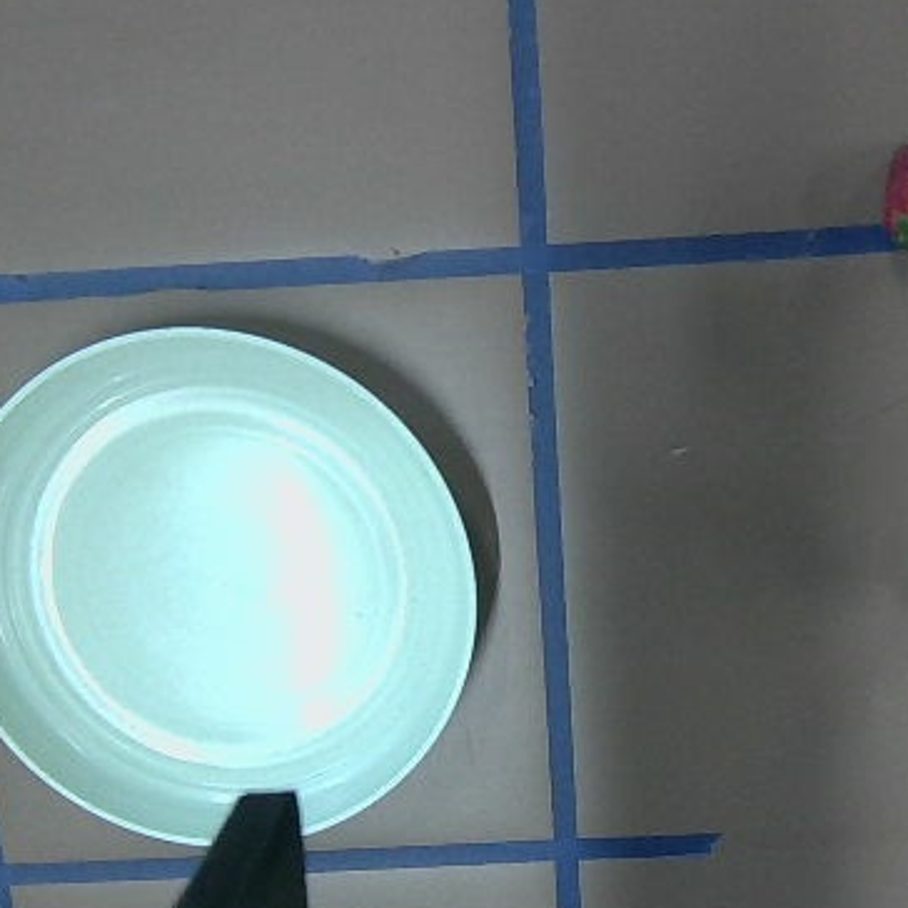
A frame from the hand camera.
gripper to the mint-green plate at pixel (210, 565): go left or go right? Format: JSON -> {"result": "left"}
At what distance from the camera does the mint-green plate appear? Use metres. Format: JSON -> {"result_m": 0.447}
